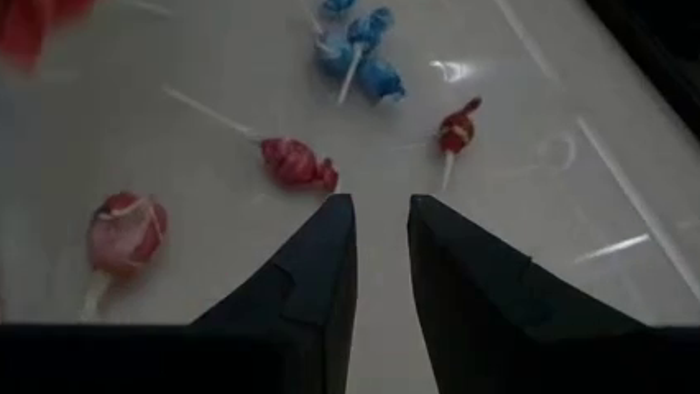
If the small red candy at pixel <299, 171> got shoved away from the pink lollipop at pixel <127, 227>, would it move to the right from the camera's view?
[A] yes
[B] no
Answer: [A]
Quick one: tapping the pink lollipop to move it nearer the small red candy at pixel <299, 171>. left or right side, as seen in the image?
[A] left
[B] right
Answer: [A]
